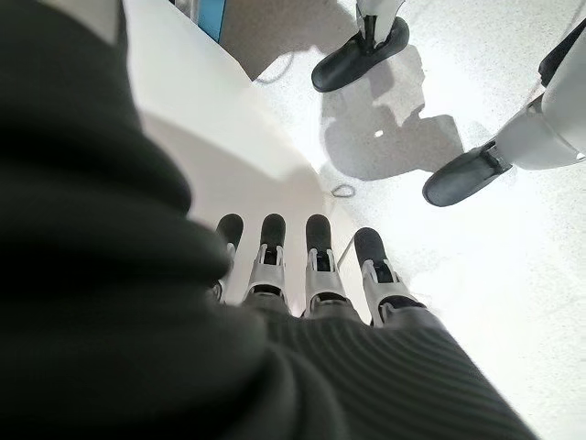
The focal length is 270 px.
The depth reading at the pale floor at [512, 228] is 47 centimetres.
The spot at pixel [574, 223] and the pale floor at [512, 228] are 9 centimetres apart.
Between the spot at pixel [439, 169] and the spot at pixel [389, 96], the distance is 17 centimetres.
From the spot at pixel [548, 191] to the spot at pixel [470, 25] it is 31 centimetres.
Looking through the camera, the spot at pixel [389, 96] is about 53 centimetres away.
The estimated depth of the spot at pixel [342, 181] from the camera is 57 centimetres.
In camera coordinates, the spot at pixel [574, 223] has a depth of 44 centimetres.
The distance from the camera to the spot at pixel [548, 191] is 44 centimetres.
